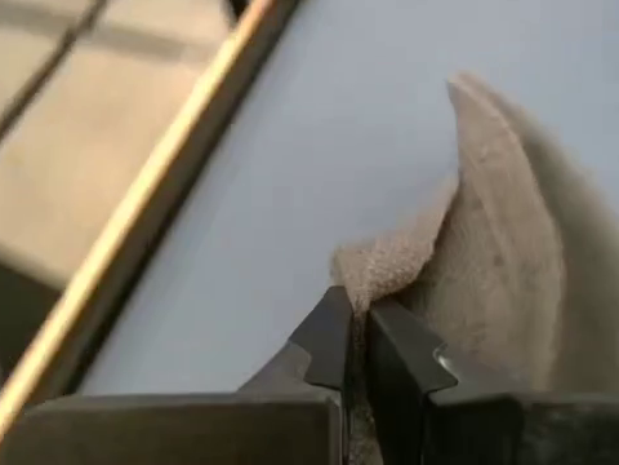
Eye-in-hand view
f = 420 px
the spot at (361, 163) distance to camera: 0.330m.
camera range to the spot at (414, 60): 0.374m.
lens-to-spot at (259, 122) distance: 0.366m.
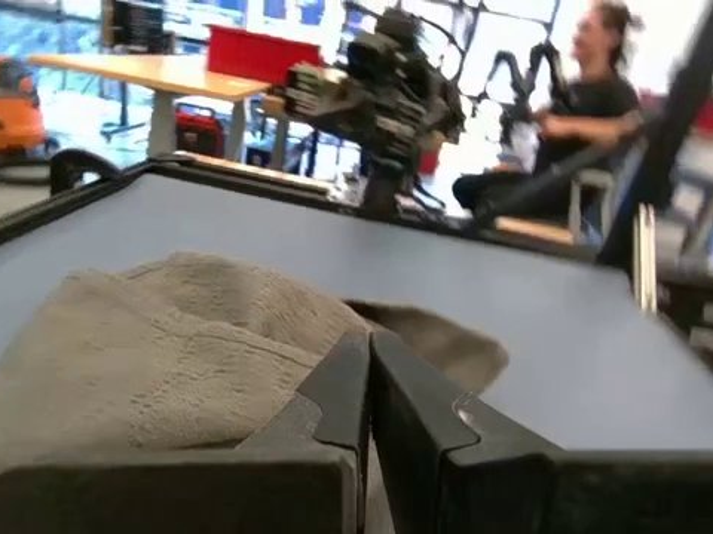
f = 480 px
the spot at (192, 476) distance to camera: 0.034m.
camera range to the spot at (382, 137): 0.586m.
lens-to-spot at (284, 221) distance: 0.710m.
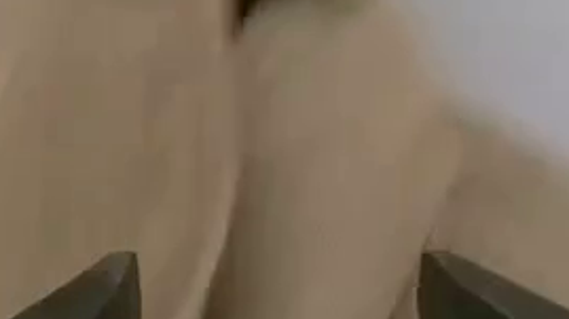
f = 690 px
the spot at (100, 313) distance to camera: 0.081m.
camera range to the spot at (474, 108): 0.288m.
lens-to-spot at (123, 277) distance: 0.093m.
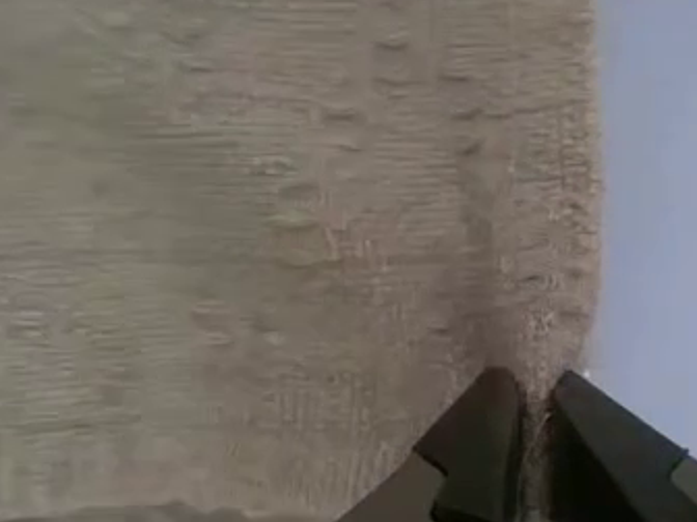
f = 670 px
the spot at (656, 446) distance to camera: 0.071m.
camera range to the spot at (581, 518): 0.082m.
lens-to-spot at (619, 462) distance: 0.069m.
